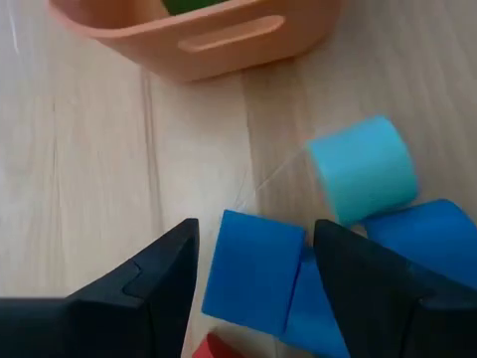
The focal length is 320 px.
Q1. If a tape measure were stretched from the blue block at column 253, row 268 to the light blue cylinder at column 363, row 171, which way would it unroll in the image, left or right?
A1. Right

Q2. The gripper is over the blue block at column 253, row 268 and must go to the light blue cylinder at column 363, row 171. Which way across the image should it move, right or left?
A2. Right

